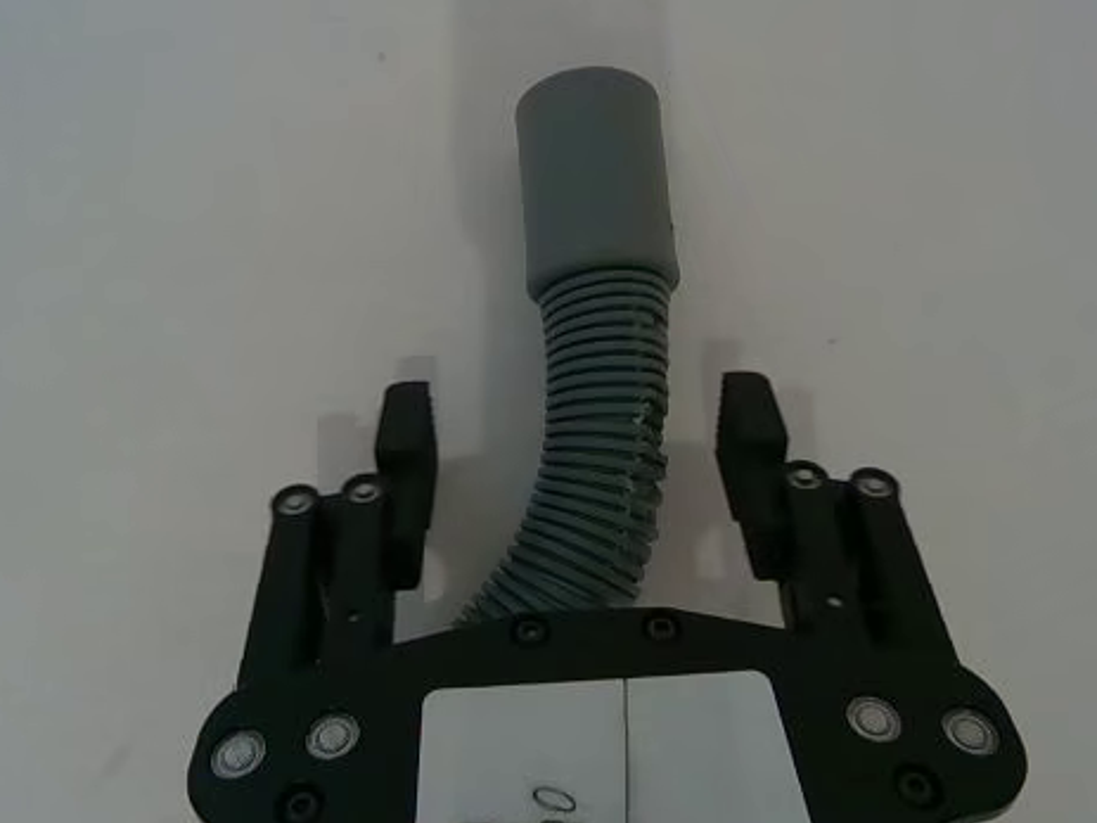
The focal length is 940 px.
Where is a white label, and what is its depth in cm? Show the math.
Pixel: (621, 757)
Opposite edges: (420, 779), (797, 779)
Span in pixels = 797 - 420 = 377 px
Actual span ~ 4.0 cm
Depth = focal length * actual span / span in pixels = 940 * 4.0 / 377 = 10.0 cm
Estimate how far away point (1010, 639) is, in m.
0.164
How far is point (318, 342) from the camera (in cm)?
17.7
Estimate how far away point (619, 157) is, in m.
0.162
